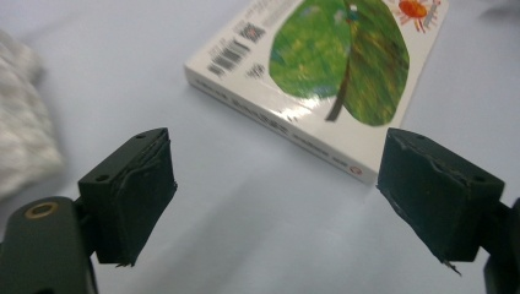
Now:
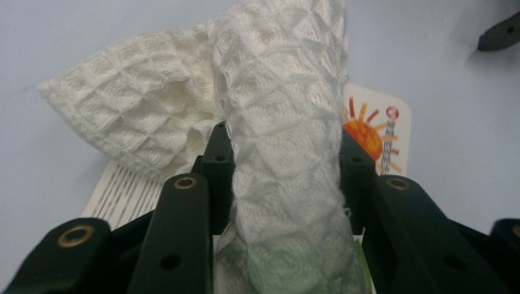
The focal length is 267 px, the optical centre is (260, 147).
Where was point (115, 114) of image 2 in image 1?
out of view
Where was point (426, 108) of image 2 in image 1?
[460, 14]
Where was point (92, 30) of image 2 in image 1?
out of view
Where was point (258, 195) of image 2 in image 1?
out of view
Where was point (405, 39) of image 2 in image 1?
out of view
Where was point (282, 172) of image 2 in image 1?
out of view
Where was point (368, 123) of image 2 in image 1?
[420, 2]
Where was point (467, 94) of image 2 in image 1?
[492, 14]
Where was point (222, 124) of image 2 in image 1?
out of view
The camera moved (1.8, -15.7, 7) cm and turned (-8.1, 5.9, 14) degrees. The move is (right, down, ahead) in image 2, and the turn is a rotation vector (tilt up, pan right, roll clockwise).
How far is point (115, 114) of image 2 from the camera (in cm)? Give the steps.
Match in image 1: out of view, so can't triangulate
Depth by eye ~ 9.3 cm
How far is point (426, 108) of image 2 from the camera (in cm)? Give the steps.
Match in image 1: (460, 14)
Lens distortion: small
Corrected for the turn = (460, 14) rotated by (8.1, -5.9, -14) degrees = (394, -70)
Parallax in y = -70 - 108 = -178 px
Pixels from centre = -70 - 147 = -217 px
Depth = (focal length * move down - pixels from centre * move ahead) / parallax = (267 * (-15.7) - (-217) * 7) / (-178) = (-4191.9 - (-1519)) / (-178) = -2672.9 / (-178) = 15.0 cm
